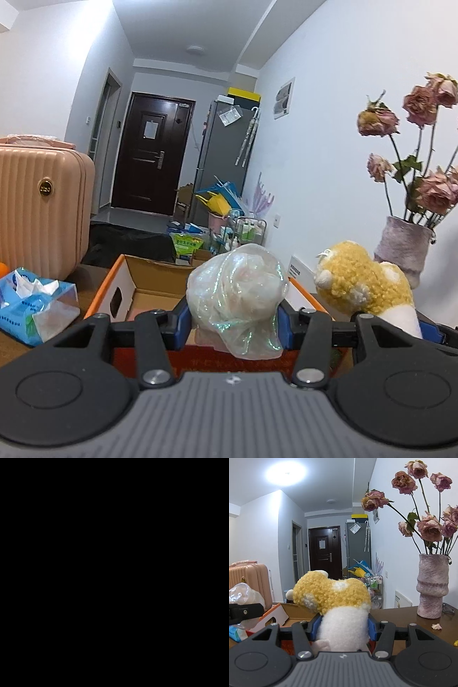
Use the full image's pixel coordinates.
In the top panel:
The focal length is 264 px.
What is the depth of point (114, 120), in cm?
353.2
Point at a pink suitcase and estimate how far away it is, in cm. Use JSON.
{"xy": [21, 208], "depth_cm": 32.6}
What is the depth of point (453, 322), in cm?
50.0
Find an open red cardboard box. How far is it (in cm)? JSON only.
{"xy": [109, 296], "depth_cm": 32.3}
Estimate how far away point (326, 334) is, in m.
0.083
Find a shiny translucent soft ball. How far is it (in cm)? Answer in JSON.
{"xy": [239, 300], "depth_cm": 11.7}
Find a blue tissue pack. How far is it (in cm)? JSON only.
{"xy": [30, 310], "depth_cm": 24.9}
